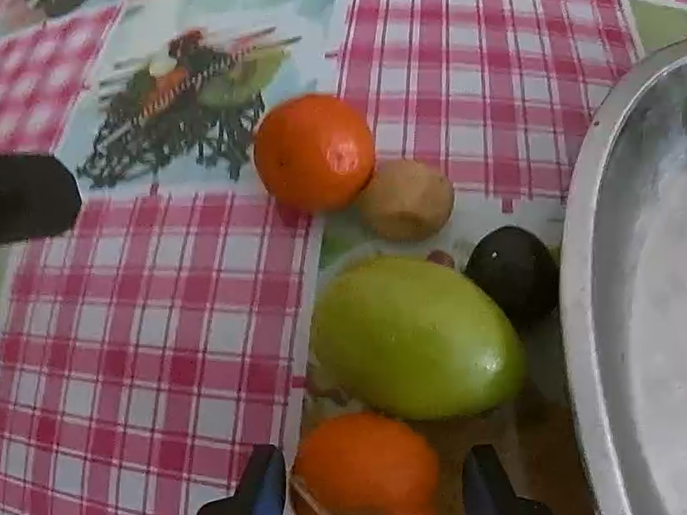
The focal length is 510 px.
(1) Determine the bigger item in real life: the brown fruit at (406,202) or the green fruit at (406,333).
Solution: green fruit
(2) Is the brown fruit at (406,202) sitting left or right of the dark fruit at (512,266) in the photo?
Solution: left
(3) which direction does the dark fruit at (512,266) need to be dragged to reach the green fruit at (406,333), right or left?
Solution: left
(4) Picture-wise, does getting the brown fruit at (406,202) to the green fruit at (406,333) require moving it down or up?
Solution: down
